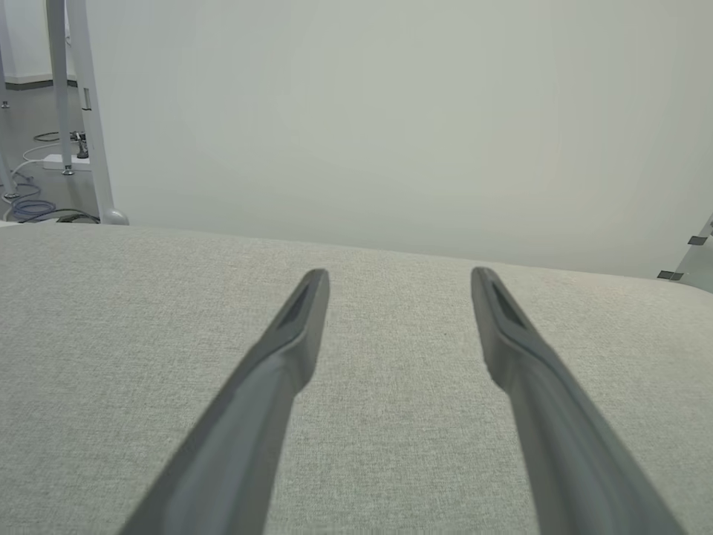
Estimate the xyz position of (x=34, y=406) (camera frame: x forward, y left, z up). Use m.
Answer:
(0.228, 0.194, -0.084)

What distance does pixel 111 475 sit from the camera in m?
0.202

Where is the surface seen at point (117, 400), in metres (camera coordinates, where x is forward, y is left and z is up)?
(0.238, 0.150, -0.083)

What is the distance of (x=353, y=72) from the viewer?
56.1 cm

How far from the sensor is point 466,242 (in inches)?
28.26

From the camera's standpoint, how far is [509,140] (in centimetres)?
60.8

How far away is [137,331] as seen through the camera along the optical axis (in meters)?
0.288

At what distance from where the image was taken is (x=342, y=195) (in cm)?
67.3

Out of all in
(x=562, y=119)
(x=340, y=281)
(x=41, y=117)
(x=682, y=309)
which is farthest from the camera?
(x=41, y=117)

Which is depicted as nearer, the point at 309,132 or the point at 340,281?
the point at 340,281

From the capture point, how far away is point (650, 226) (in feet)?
2.270

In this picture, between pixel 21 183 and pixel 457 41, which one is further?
pixel 21 183

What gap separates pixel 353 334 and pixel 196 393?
125 millimetres

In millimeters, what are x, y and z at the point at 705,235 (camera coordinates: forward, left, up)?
(701, -751, 67)

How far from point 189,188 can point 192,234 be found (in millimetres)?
275

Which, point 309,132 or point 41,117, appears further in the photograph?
point 41,117

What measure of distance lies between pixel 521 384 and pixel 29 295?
386mm

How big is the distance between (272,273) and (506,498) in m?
0.277

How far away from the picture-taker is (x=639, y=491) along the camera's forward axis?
50 mm

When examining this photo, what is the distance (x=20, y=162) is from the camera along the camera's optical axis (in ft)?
4.590

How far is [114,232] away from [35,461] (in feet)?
0.937

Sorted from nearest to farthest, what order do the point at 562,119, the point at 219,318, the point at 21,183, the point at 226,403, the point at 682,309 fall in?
the point at 226,403 → the point at 219,318 → the point at 682,309 → the point at 562,119 → the point at 21,183

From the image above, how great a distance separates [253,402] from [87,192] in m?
1.554
